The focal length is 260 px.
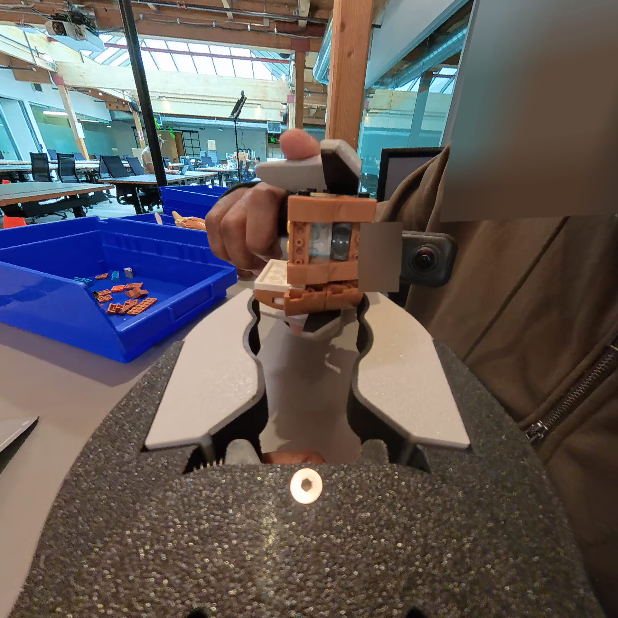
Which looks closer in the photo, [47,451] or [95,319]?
[47,451]

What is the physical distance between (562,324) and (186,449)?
276mm

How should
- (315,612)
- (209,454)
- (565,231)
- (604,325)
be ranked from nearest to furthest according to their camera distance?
(315,612)
(209,454)
(604,325)
(565,231)

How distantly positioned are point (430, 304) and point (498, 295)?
0.275 ft

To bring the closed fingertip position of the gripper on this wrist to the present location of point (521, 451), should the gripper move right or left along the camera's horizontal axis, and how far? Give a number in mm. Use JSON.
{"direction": "right", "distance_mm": 49}

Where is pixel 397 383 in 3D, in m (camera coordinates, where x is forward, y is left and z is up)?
(0.075, -0.026, -0.022)

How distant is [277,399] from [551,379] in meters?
0.229

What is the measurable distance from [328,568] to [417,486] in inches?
0.84

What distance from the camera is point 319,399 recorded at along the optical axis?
0.840 ft

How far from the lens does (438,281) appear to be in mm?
213

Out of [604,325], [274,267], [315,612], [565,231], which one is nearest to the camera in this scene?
[315,612]

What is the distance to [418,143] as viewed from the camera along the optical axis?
4062 millimetres

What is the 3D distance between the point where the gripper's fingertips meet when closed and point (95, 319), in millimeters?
228

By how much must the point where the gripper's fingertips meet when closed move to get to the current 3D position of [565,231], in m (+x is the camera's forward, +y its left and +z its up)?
(0.077, -0.219, 0.056)

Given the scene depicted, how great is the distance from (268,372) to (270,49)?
6455mm

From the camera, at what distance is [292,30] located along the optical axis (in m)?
4.574

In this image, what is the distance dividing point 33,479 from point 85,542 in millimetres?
218

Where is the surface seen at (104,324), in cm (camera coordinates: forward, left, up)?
(24.6, 19.4, -1.5)

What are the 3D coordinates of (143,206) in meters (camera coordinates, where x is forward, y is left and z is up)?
(3.941, 2.512, 1.563)

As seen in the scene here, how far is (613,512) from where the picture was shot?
15.8cm

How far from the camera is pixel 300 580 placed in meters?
0.039

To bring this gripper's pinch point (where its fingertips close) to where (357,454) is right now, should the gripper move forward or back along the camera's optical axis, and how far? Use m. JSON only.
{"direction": "forward", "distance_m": 0.065}

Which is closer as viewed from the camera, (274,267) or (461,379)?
(461,379)

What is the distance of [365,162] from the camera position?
193.19 inches

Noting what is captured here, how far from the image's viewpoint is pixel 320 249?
0.340 ft

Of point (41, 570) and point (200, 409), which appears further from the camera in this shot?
point (200, 409)

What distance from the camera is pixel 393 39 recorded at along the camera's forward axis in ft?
11.735
